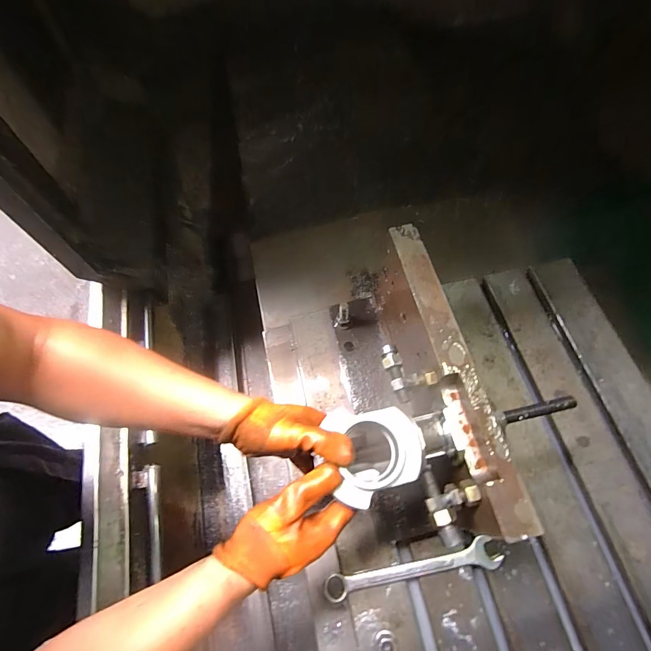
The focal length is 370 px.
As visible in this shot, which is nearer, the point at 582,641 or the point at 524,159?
the point at 582,641

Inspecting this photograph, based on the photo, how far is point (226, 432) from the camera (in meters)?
0.40

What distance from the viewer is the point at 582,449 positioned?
0.61 m

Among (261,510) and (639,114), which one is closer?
(261,510)

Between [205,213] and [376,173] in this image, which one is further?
[205,213]

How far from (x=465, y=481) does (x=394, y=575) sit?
246 millimetres

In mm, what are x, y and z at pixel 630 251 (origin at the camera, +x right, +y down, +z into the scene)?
(981, -238, 1180)

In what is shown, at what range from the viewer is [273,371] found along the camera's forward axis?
2.536 feet

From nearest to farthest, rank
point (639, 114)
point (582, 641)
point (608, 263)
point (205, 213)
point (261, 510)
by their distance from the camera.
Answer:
point (261, 510) < point (582, 641) < point (639, 114) < point (608, 263) < point (205, 213)

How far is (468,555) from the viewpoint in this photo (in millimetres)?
547

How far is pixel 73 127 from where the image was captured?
1081mm

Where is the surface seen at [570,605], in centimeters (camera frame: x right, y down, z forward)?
(35.7, 40.9, 53.6)

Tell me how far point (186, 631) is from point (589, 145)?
1490 millimetres

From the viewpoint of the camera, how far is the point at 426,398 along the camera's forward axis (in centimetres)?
45.6

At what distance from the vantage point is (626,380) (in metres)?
0.66

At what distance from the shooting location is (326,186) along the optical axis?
1244mm

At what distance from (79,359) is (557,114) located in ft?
4.36

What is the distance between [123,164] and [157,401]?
112.3cm

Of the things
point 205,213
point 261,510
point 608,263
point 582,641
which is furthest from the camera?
point 205,213

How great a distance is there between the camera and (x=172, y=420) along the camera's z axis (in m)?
0.40

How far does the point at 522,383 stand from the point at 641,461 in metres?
0.22

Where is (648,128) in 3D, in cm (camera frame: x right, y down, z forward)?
(94.5, -57.4, 107.1)

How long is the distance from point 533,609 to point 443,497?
0.31 metres
